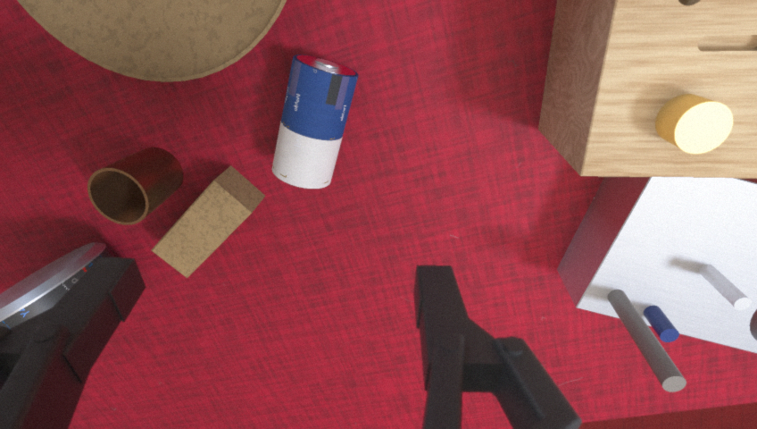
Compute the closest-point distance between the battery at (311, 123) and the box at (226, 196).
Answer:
27 mm
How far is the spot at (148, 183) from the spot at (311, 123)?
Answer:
97 mm
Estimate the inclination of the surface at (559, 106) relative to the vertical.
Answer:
0 deg
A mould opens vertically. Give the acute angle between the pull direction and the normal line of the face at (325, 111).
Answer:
25 deg
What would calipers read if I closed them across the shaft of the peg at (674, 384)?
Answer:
9 mm
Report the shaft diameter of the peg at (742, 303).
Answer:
7 mm
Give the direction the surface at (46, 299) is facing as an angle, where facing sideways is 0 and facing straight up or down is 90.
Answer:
39 deg
